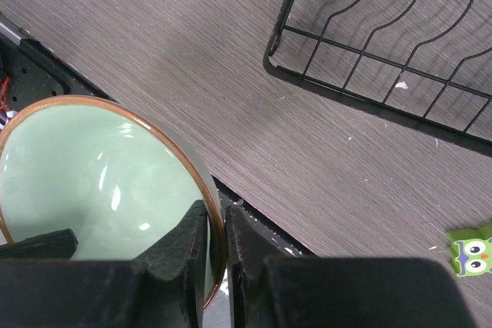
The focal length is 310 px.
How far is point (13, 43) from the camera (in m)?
0.329
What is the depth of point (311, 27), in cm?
26.4
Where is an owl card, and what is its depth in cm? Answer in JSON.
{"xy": [486, 248], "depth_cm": 29.8}
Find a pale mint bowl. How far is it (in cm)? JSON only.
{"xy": [98, 175], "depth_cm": 16.9}
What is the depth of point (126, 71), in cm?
32.0
